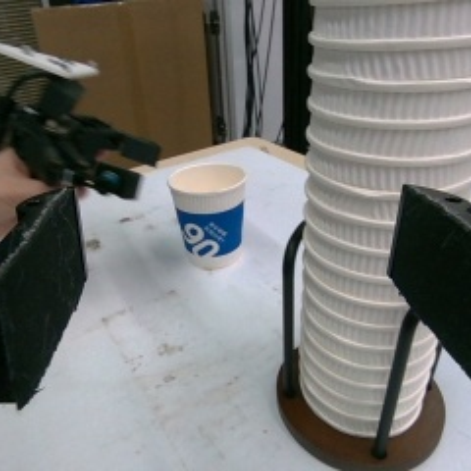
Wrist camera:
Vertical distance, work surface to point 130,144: 0.12 m
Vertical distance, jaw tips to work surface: 0.19 m
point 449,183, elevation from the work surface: 0.17 m
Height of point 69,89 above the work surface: 0.19 m
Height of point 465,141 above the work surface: 0.19 m
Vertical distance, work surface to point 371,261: 0.14 m
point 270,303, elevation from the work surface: 0.00 m
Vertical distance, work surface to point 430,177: 0.18 m
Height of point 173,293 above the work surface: 0.00 m
